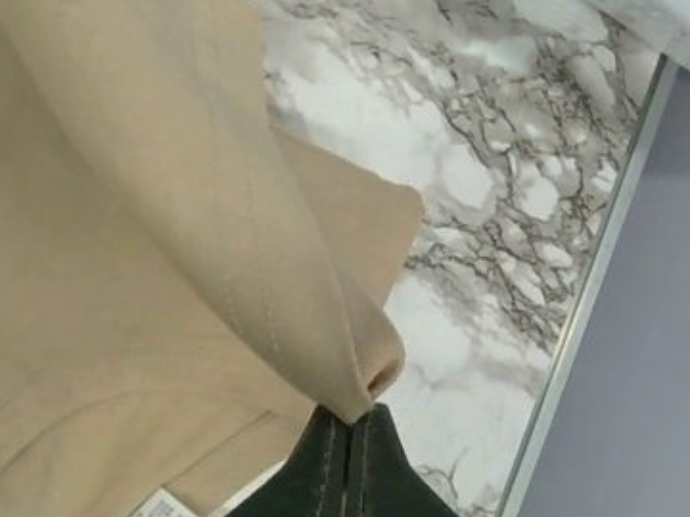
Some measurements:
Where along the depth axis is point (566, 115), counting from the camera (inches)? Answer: Approximately 15.0 inches.
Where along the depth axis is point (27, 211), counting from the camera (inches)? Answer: Approximately 11.2 inches.
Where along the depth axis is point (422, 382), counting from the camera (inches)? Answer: Approximately 14.2 inches.
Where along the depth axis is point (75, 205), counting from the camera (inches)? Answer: Approximately 11.3 inches.
